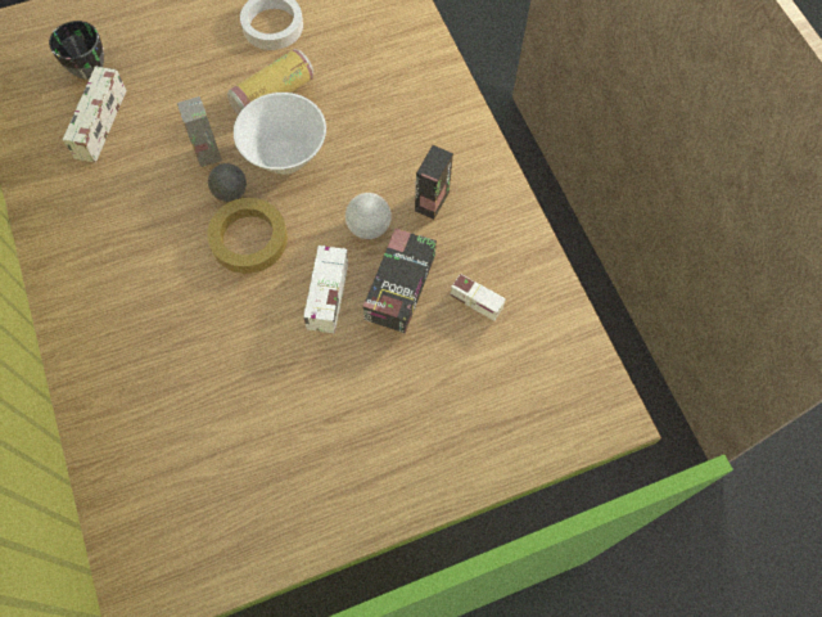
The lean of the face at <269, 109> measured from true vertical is 26 degrees.
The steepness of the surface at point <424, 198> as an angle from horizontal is 90 degrees.
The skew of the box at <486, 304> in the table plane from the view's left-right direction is 32 degrees.
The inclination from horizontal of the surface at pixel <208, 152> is 90 degrees.
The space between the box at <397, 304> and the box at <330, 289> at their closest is 3.7 centimeters.
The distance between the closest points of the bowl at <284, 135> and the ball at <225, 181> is 2.0 centimeters.
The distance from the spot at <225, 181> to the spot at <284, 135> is 14.1 centimeters.
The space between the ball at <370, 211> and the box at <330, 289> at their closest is 3.4 centimeters.
